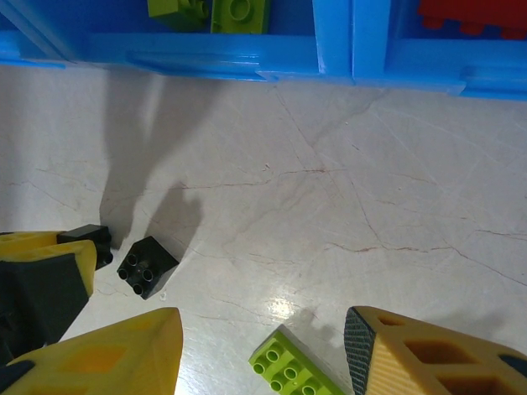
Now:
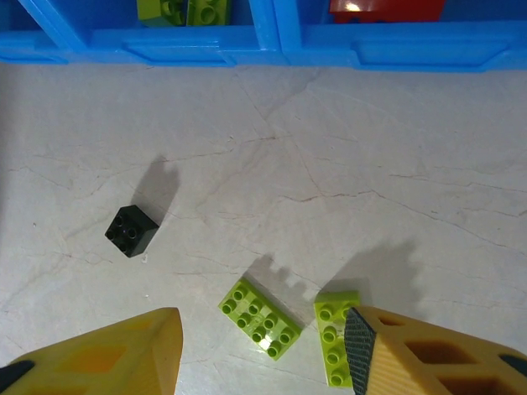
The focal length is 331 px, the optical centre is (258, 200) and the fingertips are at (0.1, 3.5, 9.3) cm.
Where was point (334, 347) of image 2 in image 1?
out of view
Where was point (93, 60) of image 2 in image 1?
[93, 66]
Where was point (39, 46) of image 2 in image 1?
[24, 50]
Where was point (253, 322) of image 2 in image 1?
[290, 384]
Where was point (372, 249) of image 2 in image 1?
[444, 318]
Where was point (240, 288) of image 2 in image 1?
[275, 346]
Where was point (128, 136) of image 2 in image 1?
[141, 155]
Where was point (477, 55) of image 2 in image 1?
out of view
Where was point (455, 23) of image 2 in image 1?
out of view
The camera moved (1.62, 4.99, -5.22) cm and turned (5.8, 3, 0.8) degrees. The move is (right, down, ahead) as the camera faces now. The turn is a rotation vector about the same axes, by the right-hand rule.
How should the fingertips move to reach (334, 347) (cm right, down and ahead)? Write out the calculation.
Match in image 1: out of view, so can't triangulate
Estimated depth ≈ 23.4 cm
Right of the camera = (x - centre x) · depth / focal length = (334 - 258) · 23.4 / 331 = 5.4 cm
Down from the camera = (y - centre y) · depth / focal length = (347 - 200) · 23.4 / 331 = 10.4 cm
Offset = (right, down, depth) - fingertips = (5.4, 10.4, 23.4) - (0.1, 3.5, 9.3) = (5.3, 6.9, 14.1) cm
If I closed now, would that point be between the fingertips? no
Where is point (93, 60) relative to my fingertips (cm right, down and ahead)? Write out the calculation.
Match in image 1: (93, 66)
Lens distortion: small
Without the rotation = (93, 66) rotated by (-5.8, -3, -0.8) degrees = (75, 103)
Parallax in y = 103 - 60 = 43 px
Pixels from centre = 103 - 200 = -97 px
Depth = (focal length · move down - pixels from centre · move ahead) / parallax = (331 · 4.99 - (-97) · (-5.22)) / 43 = (1651.69 - 506.34) / 43 = 1145.35 / 43 = 26.6 cm
Right of the camera ≈ -13.5 cm
Down from the camera ≈ -11.4 cm
Offset = (right, down, depth) - fingertips = (-13.5, -11.4, 26.6) - (0.1, 3.5, 9.3) = (-13.6, -14.9, 17.3) cm
If I closed now, would that point be between the fingertips? no
